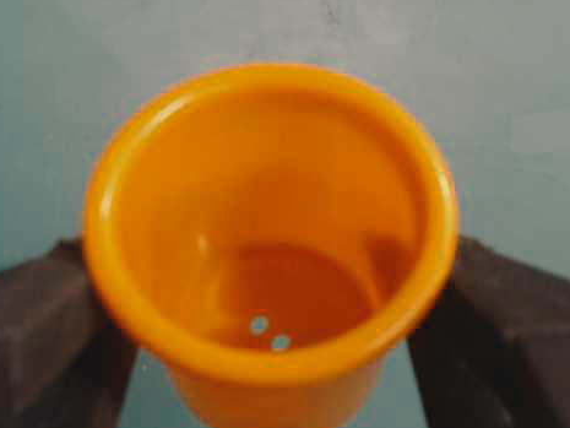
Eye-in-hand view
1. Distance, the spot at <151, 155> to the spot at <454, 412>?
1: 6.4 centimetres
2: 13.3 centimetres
1
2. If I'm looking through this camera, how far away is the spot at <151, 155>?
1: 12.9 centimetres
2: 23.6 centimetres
1
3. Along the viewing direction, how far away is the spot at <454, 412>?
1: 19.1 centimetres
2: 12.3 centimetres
2
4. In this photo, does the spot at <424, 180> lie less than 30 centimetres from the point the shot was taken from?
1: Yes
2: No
1
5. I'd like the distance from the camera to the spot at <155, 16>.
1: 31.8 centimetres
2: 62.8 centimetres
1
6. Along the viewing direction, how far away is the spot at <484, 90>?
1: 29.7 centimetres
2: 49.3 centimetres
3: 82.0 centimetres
1
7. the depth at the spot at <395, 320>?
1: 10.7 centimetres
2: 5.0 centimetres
1
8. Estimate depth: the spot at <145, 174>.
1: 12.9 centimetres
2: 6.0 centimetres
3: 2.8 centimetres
1
